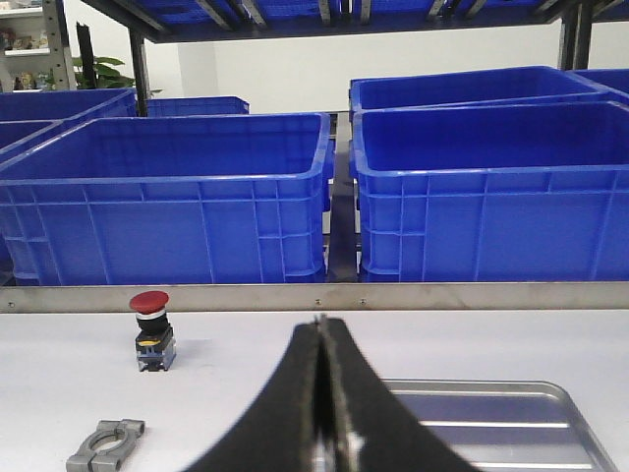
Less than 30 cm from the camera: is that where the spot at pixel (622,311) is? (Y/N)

N

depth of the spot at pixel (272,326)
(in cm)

about 57.6 cm

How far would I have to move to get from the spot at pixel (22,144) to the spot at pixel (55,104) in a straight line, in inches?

about 19.3 in

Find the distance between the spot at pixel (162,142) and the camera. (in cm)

about 86.1 cm

